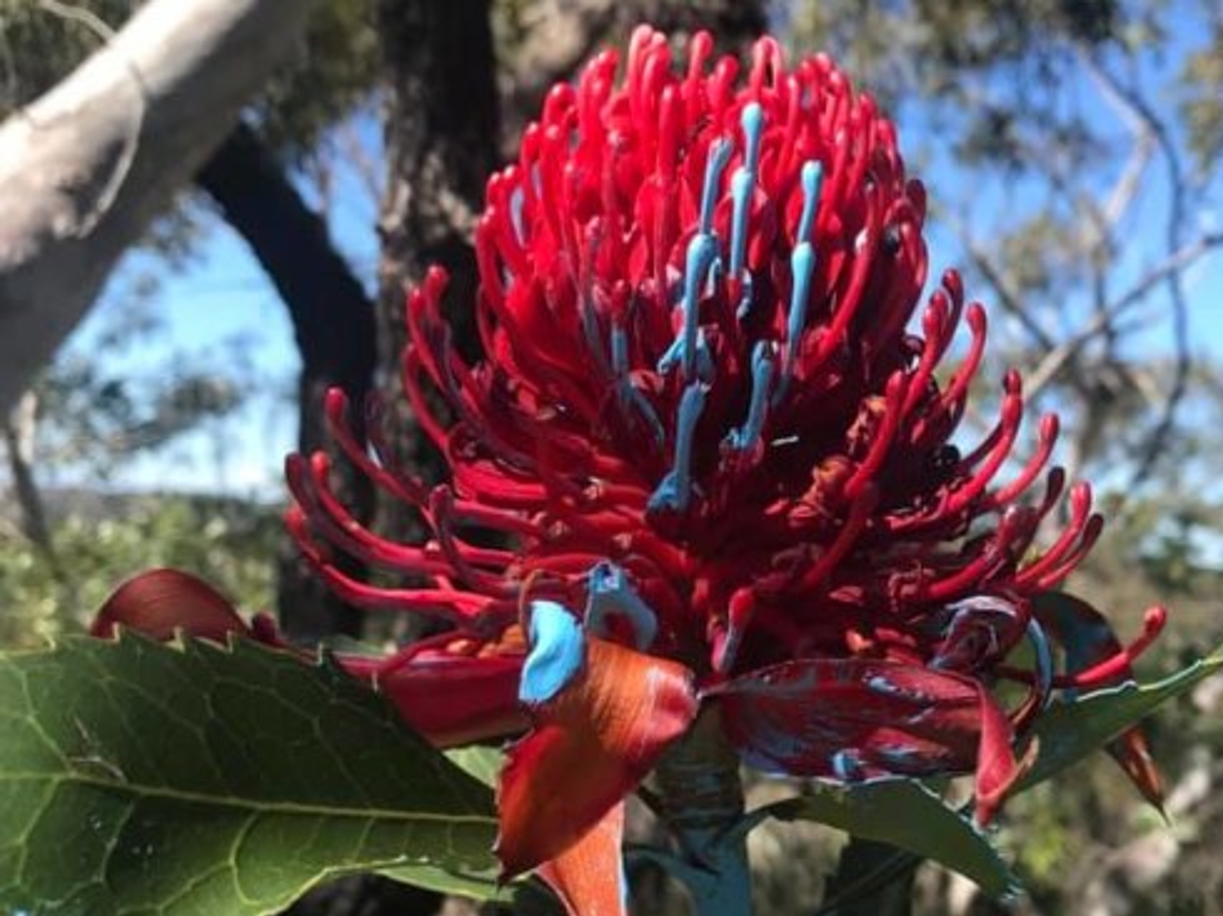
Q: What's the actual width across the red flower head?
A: 0.097 m
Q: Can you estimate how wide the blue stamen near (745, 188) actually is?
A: 0.003 m
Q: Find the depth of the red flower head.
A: 0.341 m
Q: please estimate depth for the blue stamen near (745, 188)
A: 0.334 m
